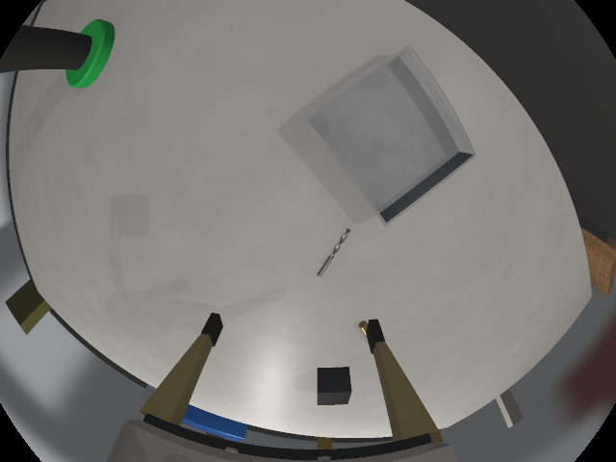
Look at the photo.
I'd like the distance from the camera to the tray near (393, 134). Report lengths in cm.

15.6 cm

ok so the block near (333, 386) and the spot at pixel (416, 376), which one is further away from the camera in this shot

the spot at pixel (416, 376)

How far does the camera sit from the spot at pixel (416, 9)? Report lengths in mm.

105 mm

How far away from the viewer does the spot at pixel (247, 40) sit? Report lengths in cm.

12.8 cm

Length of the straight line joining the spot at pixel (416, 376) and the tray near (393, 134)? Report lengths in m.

0.409 m

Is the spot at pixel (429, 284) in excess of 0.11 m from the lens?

yes

